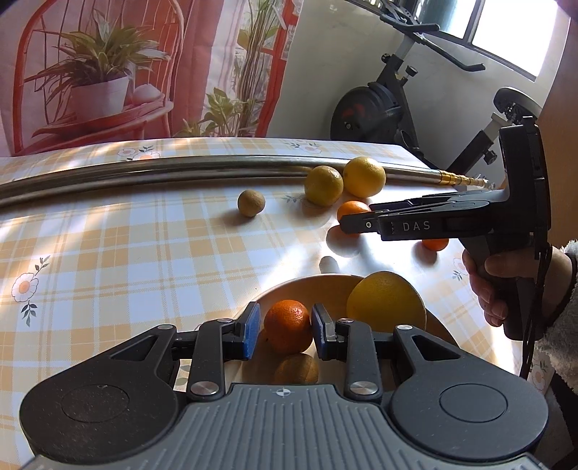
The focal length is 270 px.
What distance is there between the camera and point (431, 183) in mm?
469

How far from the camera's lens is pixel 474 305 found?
0.837 feet

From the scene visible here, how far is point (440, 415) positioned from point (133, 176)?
31.0 centimetres

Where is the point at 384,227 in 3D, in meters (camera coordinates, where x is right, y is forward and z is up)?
(0.078, 0.199, 0.013)

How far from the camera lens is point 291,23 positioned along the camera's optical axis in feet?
2.387

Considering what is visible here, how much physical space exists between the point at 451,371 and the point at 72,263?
10.15 inches

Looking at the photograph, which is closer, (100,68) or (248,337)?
(248,337)

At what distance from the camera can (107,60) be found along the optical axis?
0.361 metres

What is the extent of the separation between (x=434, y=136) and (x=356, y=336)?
4.532 ft

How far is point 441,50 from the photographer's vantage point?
2.876 feet

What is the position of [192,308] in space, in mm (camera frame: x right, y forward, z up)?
(-66, 185, -47)

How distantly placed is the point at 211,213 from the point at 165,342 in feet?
0.648

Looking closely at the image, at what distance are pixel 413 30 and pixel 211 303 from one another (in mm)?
1050

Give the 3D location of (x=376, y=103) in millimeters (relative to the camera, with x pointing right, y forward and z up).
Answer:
(437, 1096, 662)

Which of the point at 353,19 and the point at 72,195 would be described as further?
the point at 353,19

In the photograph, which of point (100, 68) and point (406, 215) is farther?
point (100, 68)

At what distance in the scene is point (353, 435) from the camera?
0.144 ft

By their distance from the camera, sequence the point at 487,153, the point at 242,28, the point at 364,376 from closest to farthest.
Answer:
the point at 364,376, the point at 242,28, the point at 487,153

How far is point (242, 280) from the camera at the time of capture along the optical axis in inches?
8.49

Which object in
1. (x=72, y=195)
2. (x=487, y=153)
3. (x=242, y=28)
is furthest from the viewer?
(x=487, y=153)

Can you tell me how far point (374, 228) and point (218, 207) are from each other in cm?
15.6

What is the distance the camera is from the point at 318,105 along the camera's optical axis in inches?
54.28

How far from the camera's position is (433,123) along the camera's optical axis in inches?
43.60
